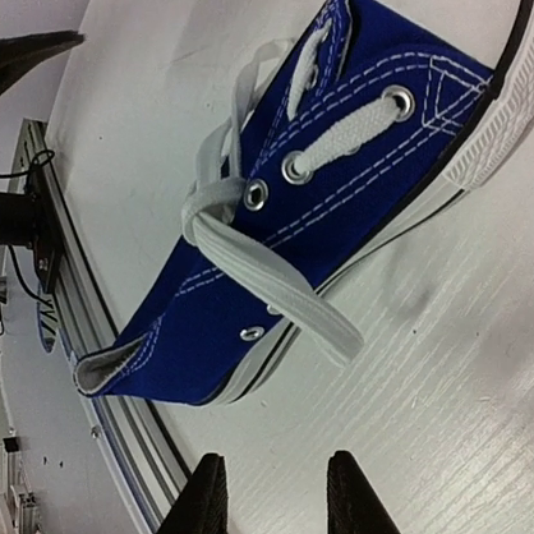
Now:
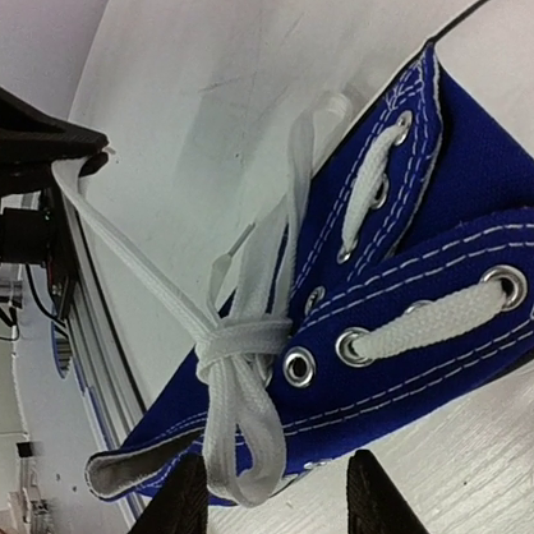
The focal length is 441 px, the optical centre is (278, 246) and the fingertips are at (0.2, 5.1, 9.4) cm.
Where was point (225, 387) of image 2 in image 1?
[202, 233]
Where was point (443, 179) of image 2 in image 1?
[355, 52]
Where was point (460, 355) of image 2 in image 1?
[375, 163]
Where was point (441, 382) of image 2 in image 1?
[364, 189]
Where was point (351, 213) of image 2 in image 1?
[292, 98]
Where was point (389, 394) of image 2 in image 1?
[325, 204]
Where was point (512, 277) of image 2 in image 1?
[402, 94]
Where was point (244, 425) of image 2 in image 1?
[220, 253]
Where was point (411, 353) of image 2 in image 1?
[337, 162]
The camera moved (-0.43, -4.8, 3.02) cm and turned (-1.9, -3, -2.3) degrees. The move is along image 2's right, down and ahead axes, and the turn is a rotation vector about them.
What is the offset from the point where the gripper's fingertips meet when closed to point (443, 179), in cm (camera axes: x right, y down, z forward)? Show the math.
Match in image 1: (355, 52)
Lens distortion: too large to triangulate
Depth ≈ 9.2 cm
Right of the camera ≈ 3.6 cm
Down from the camera ≈ -1.5 cm
Offset = (right, down, depth) − fingertips = (3.6, -1.5, 9.2) − (0.2, 5.1, 9.4) = (3.4, -6.6, -0.2) cm
Between the fingers? no
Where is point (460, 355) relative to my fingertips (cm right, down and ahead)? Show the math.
Match in image 1: (375, 163)
Lens distortion: significant, but it mostly cancels in the depth
Without the rotation = (375, 163) rotated by (1.9, 3, 2.3) degrees = (404, 151)
Shift in y = 151 − 355 = -204 px
Pixels from centre = 151 − 246 = -95 px
Depth = (focal length × move down − pixels from centre × move ahead) ÷ shift = (441 × (-4.8) − (-95) × 3.02) ÷ (-204) = (-2116.8 − (-286.9)) ÷ (-204) = -1829.9 ÷ (-204) = 9.0 cm
Right of the camera ≈ 4.0 cm
Down from the camera ≈ 2.4 cm
Offset = (right, down, depth) − fingertips = (4.0, 2.4, 9.0) − (0.2, 5.1, 9.4) = (3.8, -2.7, -0.4) cm
Between the fingers? no
